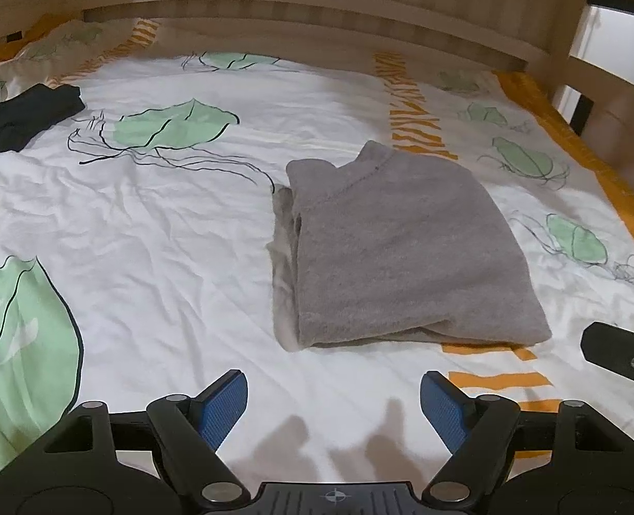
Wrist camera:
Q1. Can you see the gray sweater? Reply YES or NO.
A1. YES

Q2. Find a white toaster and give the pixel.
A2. I don't see a white toaster.

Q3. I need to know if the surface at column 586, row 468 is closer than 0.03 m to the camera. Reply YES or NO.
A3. NO

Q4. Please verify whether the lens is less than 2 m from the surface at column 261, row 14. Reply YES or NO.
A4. YES

